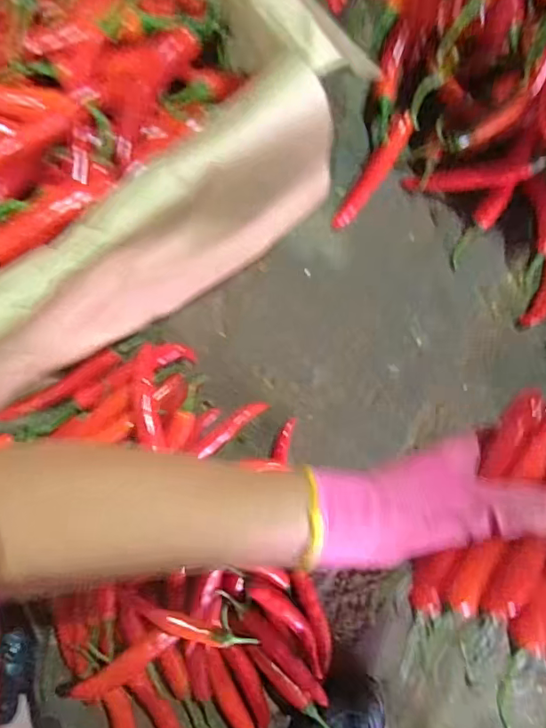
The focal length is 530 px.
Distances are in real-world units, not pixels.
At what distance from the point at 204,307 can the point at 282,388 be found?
0.120 meters

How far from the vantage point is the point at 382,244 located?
1.865 ft

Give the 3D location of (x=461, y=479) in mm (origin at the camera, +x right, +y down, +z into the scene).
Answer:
(108, 66, 302)

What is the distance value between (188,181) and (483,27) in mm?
367

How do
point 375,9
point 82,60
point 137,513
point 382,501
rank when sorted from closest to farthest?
point 137,513 < point 382,501 < point 82,60 < point 375,9

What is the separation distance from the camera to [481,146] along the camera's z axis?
0.526 m

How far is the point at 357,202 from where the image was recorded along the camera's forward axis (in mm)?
565

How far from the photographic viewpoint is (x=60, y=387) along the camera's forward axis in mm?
545

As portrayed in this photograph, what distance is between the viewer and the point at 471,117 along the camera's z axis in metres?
0.529

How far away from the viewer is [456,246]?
0.566 meters

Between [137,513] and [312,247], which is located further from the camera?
[312,247]

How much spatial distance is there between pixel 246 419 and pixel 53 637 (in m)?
0.316

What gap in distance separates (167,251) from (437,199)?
11.95 inches

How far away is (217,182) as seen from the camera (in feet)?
1.231

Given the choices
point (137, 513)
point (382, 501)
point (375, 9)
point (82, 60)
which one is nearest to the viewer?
point (137, 513)

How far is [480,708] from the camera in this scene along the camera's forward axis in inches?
22.57

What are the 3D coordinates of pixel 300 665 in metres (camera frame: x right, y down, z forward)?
(0.028, 0.308, 0.541)

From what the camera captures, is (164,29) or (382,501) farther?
(164,29)

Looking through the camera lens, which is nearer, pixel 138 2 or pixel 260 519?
pixel 260 519

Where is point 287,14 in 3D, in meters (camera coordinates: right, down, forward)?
(0.010, -0.229, 0.350)

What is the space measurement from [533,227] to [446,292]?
0.113 metres

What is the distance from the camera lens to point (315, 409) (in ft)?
1.850

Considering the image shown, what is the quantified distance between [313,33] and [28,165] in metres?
0.222
